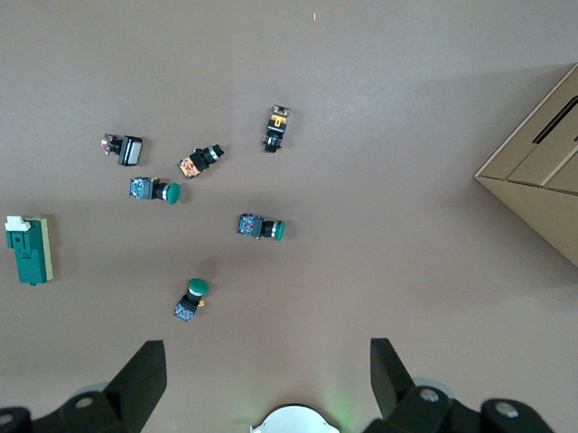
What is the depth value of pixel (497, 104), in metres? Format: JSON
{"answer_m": 0.59}
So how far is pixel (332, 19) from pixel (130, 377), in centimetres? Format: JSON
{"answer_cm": 60}
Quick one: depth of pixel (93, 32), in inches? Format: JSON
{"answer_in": 23}
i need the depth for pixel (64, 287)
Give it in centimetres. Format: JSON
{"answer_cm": 68}
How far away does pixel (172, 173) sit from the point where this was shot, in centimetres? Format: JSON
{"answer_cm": 63}
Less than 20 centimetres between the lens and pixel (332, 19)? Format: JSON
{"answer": false}
